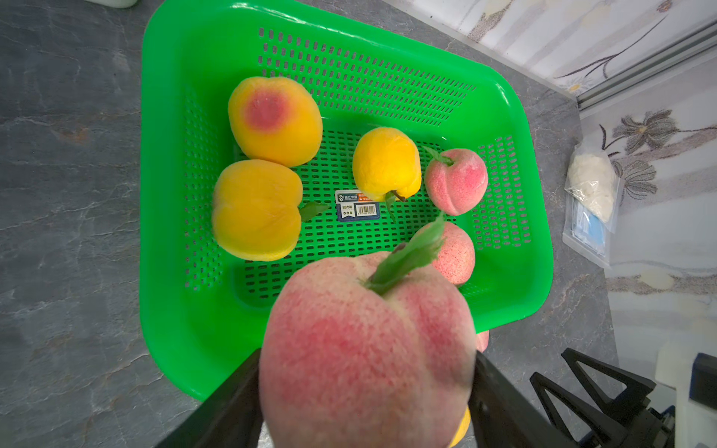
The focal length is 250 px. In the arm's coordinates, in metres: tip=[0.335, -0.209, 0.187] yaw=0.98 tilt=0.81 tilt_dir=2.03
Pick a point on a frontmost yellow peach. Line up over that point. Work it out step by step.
Frontmost yellow peach: at (275, 117)
Spot straight below the gripper: (364, 363)
Error right in the picture ~ -0.029 m
Error up in the picture ~ 0.146 m
Picture right, in the arm's axes = (cos(yaw), sin(yaw)) = (cos(0.98), sin(0.98)) = (0.557, 0.830)
Picture up, in the arm's axes = (-sin(yaw), cos(yaw)) = (-0.830, 0.557)
Move = error right * picture right + error up * picture up = -0.029 * (0.557, 0.830) + 0.146 * (-0.830, 0.557) = (-0.137, 0.057) m
Target = tip + move = (0.335, -0.209) + (-0.137, 0.057) = (0.198, -0.152) m
Length of the move = sqrt((-0.137)**2 + 0.057**2) = 0.148 m
Lined up before the move (within 0.02 m)? 0.148 >= 0.02, so no
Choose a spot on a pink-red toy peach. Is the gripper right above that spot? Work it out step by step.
Pink-red toy peach: at (456, 173)
Spot straight below the gripper: (364, 363)
Error right in the picture ~ 0.176 m
Error up in the picture ~ 0.142 m
Picture right, in the arm's axes = (cos(yaw), sin(yaw)) = (cos(0.98), sin(0.98)) = (0.557, 0.830)
Picture up, in the arm's axes = (-sin(yaw), cos(yaw)) = (-0.830, 0.557)
Move = error right * picture right + error up * picture up = 0.176 * (0.557, 0.830) + 0.142 * (-0.830, 0.557) = (-0.020, 0.225) m
Target = tip + move = (0.335, -0.209) + (-0.020, 0.225) = (0.315, 0.016) m
Length of the move = sqrt((-0.020)**2 + 0.225**2) = 0.226 m
Lined up (within 0.02 m)? 0.226 >= 0.02, so no
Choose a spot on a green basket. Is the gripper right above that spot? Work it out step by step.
Green basket: at (376, 78)
Spot straight below the gripper: (364, 363)
Error right in the picture ~ 0.069 m
Error up in the picture ~ 0.222 m
Picture right, in the arm's axes = (cos(yaw), sin(yaw)) = (cos(0.98), sin(0.98)) = (0.557, 0.830)
Picture up, in the arm's axes = (-sin(yaw), cos(yaw)) = (-0.830, 0.557)
Move = error right * picture right + error up * picture up = 0.069 * (0.557, 0.830) + 0.222 * (-0.830, 0.557) = (-0.146, 0.181) m
Target = tip + move = (0.335, -0.209) + (-0.146, 0.181) = (0.189, -0.028) m
Length of the move = sqrt((-0.146)**2 + 0.181**2) = 0.233 m
Lined up (within 0.02 m)? 0.233 >= 0.02, so no
